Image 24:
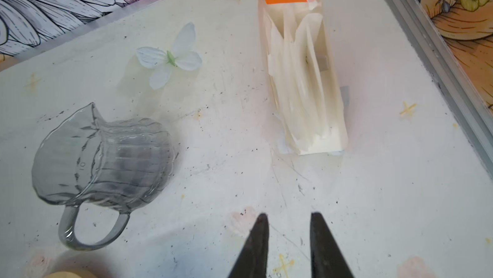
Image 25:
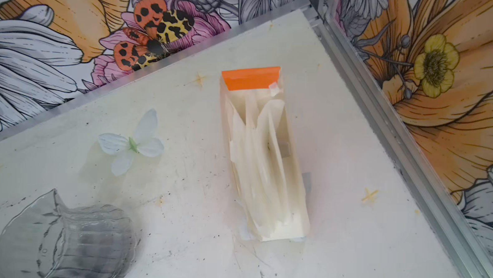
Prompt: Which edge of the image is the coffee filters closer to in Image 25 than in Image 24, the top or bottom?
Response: Bottom.

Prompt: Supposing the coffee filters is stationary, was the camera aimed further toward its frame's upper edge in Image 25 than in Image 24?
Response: Yes.

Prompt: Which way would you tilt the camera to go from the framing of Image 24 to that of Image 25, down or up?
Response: Up.

